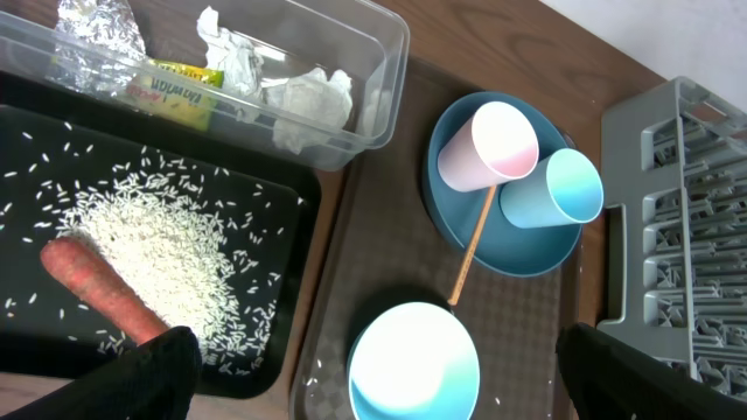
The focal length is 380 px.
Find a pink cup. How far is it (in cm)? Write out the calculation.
Position in the image: (488, 155)
Edges: (455, 189), (525, 119)
Size in the image = √((525 − 455)² + (189 − 119)²) = 99 px
Actual size ≈ 9.7 cm
Depth = focal length × actual size ÷ size in the image = 380 × 9.7 ÷ 99 = 37.2 cm
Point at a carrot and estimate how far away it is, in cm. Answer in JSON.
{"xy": [76, 267], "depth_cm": 26.1}
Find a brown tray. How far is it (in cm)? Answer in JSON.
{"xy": [392, 261], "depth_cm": 37.8}
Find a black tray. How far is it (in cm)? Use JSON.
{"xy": [37, 105], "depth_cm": 29.3}
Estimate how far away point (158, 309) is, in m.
0.29
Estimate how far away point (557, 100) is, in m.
0.53
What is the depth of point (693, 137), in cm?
51.3
